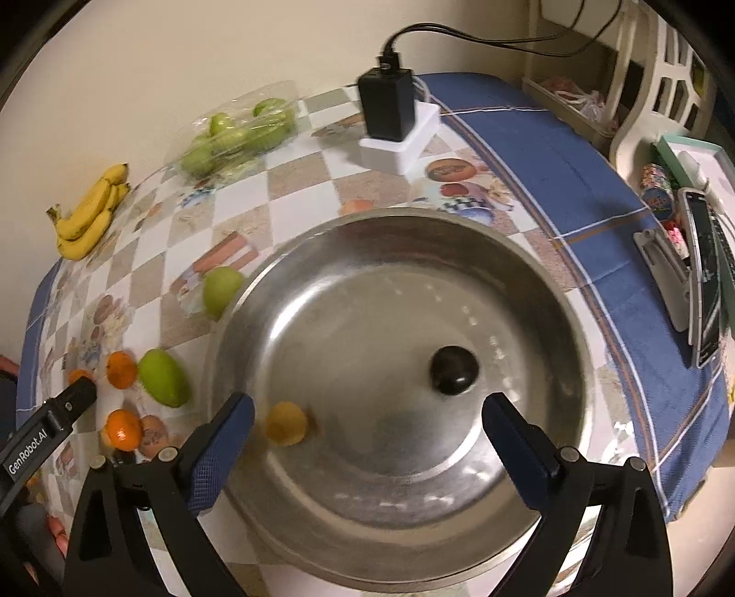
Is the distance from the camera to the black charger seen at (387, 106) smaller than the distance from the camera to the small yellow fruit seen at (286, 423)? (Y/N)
N.
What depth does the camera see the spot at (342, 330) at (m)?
0.187
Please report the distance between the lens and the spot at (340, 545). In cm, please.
12.1
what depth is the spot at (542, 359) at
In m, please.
0.152
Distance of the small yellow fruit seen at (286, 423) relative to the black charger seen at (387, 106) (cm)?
24.6
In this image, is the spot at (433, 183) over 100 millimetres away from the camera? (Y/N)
Y.
